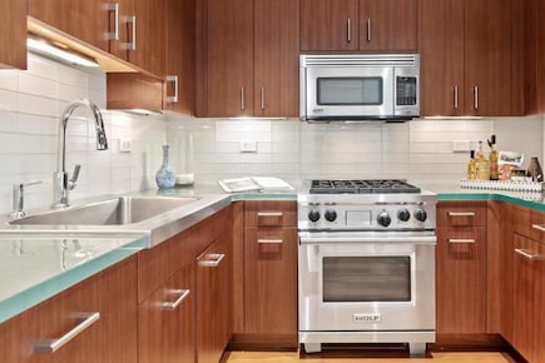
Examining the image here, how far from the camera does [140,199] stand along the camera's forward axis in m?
2.49

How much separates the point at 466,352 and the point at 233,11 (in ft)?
7.92

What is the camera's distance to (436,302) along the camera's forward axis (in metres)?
2.75

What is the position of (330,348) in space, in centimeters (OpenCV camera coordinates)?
(33, 94, 289)

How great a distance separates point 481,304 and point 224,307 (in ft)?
4.55

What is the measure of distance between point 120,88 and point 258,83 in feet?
2.96

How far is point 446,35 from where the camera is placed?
2997 millimetres

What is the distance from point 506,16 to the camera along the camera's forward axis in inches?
117

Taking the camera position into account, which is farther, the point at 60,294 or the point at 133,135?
the point at 133,135

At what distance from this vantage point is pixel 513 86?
2992 mm

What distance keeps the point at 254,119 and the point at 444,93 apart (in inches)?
48.1

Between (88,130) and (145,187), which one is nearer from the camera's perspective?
(88,130)

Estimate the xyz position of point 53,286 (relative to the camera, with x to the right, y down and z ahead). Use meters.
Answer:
(-0.37, 0.18, 0.91)

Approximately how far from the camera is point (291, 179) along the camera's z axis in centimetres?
340

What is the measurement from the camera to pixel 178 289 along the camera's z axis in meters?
1.82

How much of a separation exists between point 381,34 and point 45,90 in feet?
6.25

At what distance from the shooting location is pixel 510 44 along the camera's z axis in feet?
9.75

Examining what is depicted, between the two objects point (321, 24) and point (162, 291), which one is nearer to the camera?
point (162, 291)

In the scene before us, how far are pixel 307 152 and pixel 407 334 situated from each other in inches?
51.9

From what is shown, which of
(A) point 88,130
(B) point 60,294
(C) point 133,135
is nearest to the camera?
(B) point 60,294

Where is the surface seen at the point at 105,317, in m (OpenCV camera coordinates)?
(-0.38, 0.31, 1.22)

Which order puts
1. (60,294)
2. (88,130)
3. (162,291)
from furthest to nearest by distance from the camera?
1. (88,130)
2. (162,291)
3. (60,294)

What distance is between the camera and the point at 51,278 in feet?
2.97
